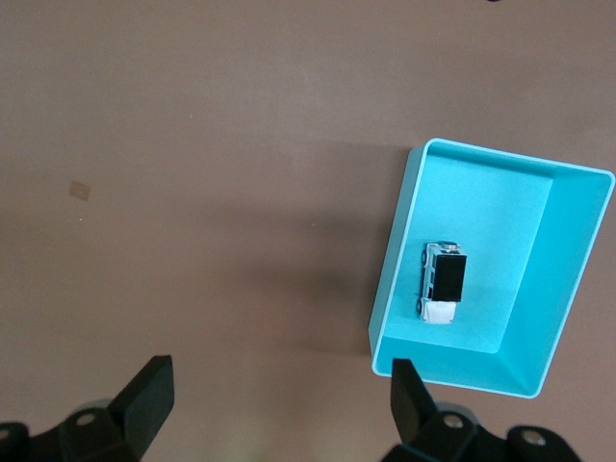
[INFO] closer object to fingertips the jeep seen at 443,281 vs the bin seen at 390,279: bin
